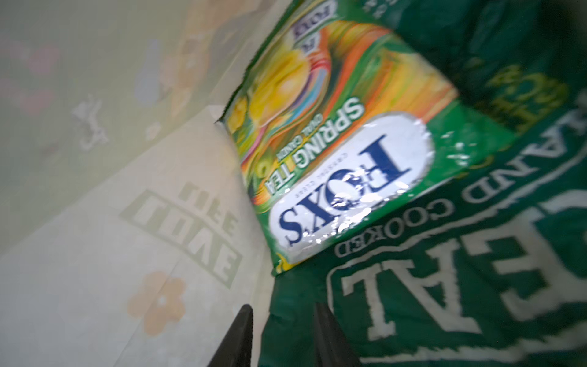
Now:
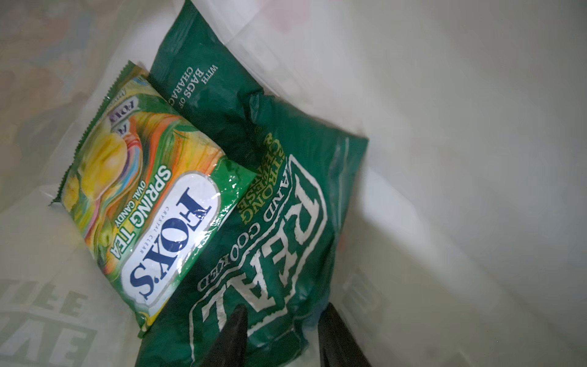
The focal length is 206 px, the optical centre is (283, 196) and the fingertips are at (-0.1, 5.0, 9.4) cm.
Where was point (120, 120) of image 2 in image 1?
[307, 32]
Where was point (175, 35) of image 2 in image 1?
out of view
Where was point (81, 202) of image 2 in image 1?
[246, 126]
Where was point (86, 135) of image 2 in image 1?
[259, 52]
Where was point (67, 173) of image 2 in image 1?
[235, 93]
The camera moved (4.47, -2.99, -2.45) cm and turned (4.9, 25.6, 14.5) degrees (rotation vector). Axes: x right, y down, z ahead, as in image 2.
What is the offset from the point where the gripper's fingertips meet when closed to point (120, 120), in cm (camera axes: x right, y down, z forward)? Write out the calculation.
In image 1: (307, 32)
Lens distortion: small
Without the rotation = (307, 32) rotated by (-4.9, -25.6, -14.5) degrees = (172, 57)
Shift in y = 57 - 120 = -63 px
Pixels from centre = 57 - 196 = -139 px
Depth = (focal length × move down - pixels from centre × move ahead) / shift = (206 × (-2.99) - (-139) × (-2.45)) / (-63) = (-615.94 - 340.55) / (-63) = -956.49 / (-63) = 15.2 cm
Right of the camera ≈ -12.0 cm
Down from the camera ≈ -5.3 cm
From the fingertips = (right, down, depth) - fingertips = (-12.0, -5.3, 15.2) - (-0.1, 5.0, 9.4) = (-11.9, -10.3, 5.8) cm
Is that point where the fingertips would close? no
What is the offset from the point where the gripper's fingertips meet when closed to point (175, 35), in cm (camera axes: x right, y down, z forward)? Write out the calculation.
In image 1: out of view, so can't triangulate
Estimated depth ≈ 14.5 cm
Right of the camera ≈ -7.6 cm
Down from the camera ≈ -10.6 cm
From the fingertips = (right, down, depth) - fingertips = (-7.6, -10.6, 14.5) - (-0.1, 5.0, 9.4) = (-7.5, -15.6, 5.1) cm
Is that point where the fingertips would close? no
